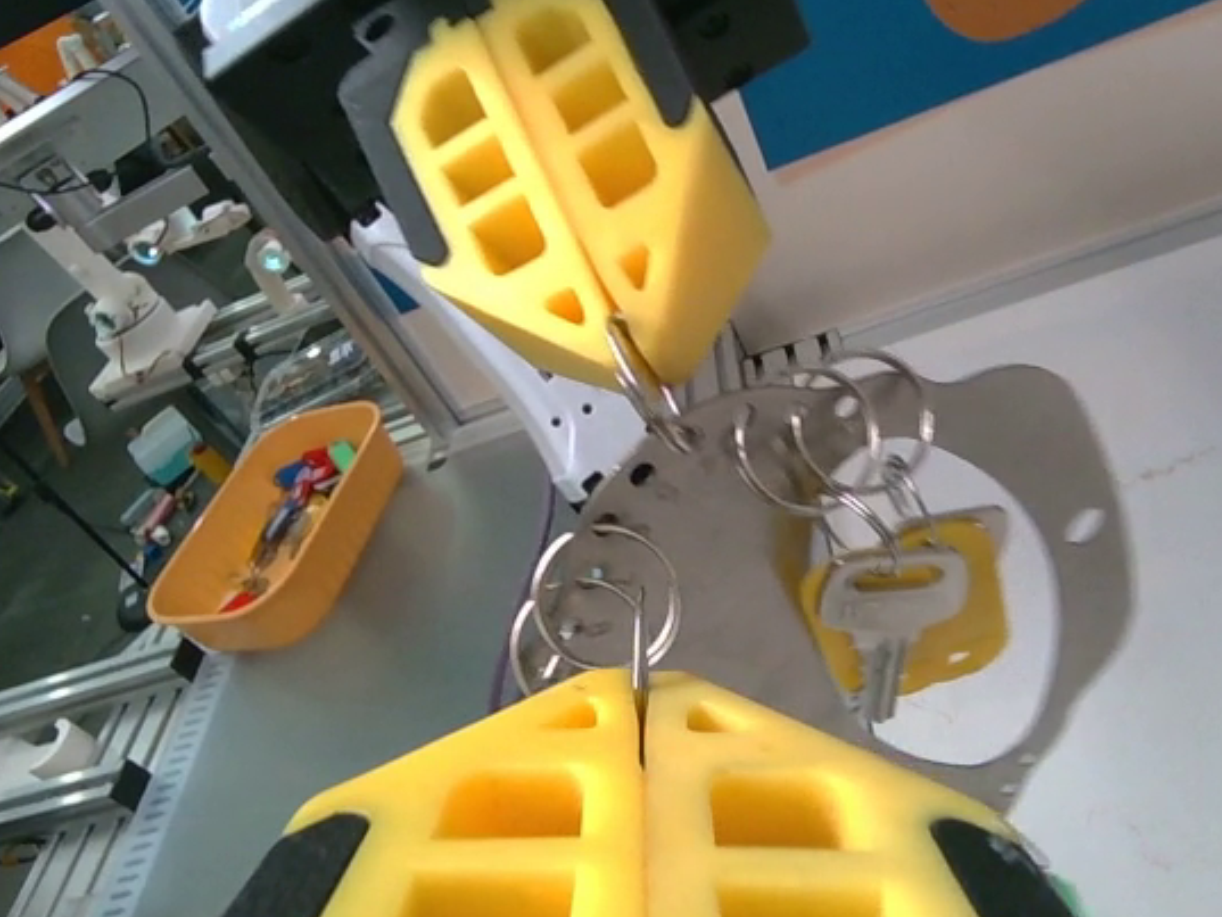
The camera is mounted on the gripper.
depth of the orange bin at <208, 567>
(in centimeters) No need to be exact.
80 centimeters
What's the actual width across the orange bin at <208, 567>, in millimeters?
251 millimeters
